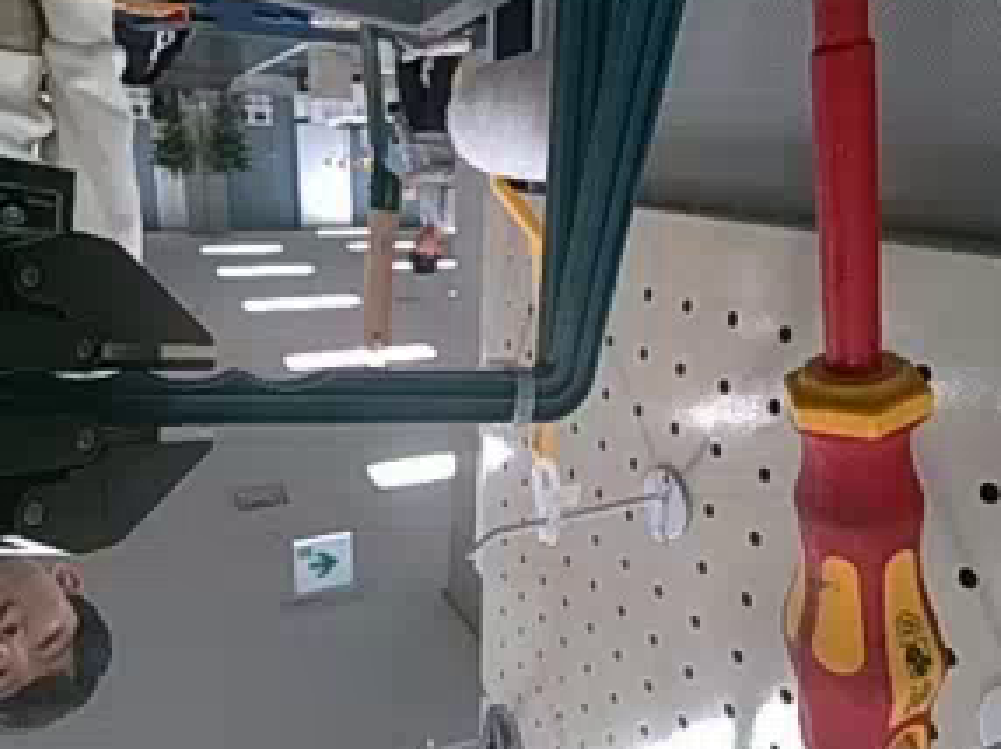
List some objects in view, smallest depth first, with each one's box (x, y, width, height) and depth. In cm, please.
- metal pegboard hook: [469, 466, 224, 94], 36.3 cm
- green exit sign: [290, 532, 67, 66], 296.3 cm

